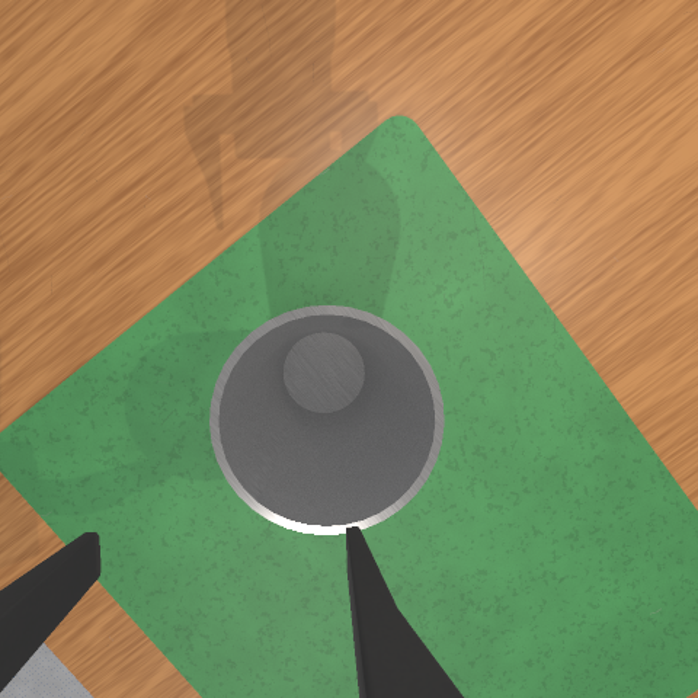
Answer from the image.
Question: Sideways adjustment for the cup at (326, 419)?
Answer: My estimate is 2.7 centimeters right.

Question: Determine whether the spot at pixel (90, 220) or the spot at pixel (314, 514) is closer to the gripper's fingertip.
Answer: The nearer one: the spot at pixel (314, 514).

Question: Report the distance the cup at (326, 419) lies ahead of the fingertips along the gripper's heading.
Answer: I'd say 12.9 centimeters.

